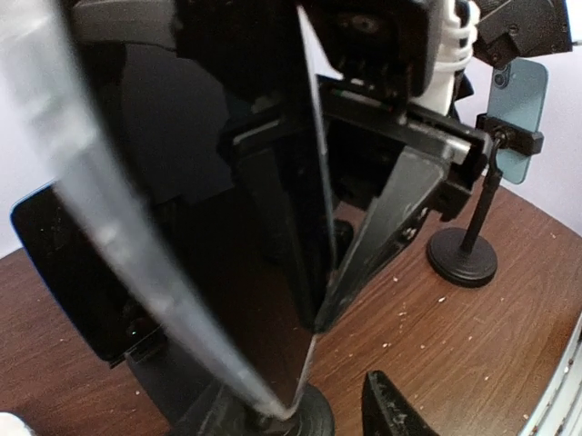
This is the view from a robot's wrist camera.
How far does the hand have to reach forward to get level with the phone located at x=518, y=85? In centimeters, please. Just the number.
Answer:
23.2
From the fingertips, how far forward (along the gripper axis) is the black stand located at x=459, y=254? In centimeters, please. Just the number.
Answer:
28.1
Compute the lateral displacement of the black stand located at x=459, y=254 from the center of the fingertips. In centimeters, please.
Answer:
22.5 to the right
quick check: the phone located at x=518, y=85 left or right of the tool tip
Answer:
right
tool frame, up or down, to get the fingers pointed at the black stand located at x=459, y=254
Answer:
down
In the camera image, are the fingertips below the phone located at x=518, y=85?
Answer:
yes
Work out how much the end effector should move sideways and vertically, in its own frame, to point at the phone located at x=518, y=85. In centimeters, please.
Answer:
23.9 to the right, 12.5 up
